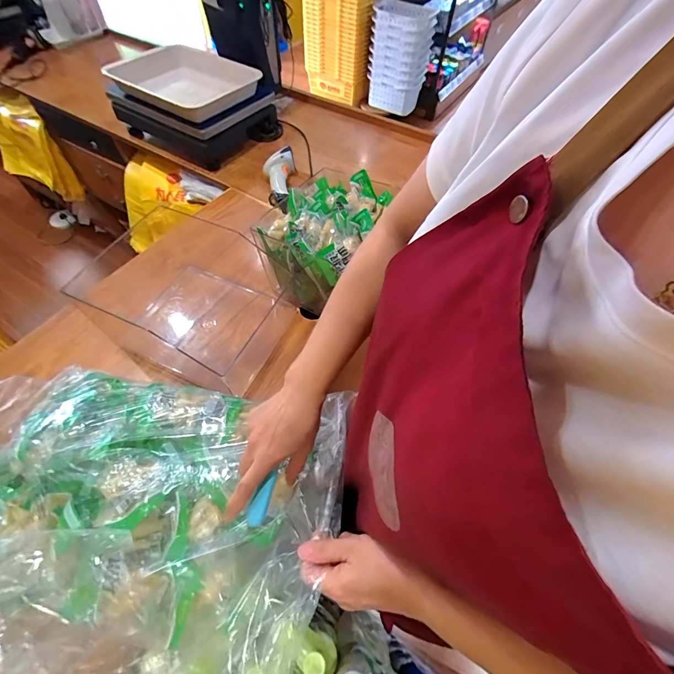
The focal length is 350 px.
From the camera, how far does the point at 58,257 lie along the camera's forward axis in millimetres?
1888

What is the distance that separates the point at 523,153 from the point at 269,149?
924 millimetres

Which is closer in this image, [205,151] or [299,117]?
[205,151]

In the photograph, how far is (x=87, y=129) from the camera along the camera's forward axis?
1051 millimetres

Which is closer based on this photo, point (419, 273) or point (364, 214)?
point (419, 273)

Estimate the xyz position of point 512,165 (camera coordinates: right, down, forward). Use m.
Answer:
(0.090, -0.088, 0.178)

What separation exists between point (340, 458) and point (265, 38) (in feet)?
3.431

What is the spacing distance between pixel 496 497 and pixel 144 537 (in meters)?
0.436

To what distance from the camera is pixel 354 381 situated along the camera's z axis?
1.560ft

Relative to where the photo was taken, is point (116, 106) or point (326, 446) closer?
point (326, 446)

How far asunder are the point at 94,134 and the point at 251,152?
523mm

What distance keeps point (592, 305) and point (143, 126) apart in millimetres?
1134

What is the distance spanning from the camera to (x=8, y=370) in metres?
0.590

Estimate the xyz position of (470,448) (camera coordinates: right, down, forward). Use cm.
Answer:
(5.4, 4.5, 14.1)

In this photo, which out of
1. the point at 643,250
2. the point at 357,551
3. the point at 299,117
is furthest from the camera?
the point at 299,117

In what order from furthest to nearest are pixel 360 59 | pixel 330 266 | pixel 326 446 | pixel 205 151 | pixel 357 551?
pixel 360 59 > pixel 205 151 > pixel 330 266 > pixel 326 446 > pixel 357 551

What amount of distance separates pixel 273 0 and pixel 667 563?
46.84 inches

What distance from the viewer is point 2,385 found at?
50.7cm

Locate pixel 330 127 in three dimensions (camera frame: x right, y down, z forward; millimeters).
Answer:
(-22, -673, 1110)

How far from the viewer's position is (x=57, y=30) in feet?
4.969

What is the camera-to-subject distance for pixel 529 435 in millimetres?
110

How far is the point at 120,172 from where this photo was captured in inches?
47.02

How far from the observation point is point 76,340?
63.6cm
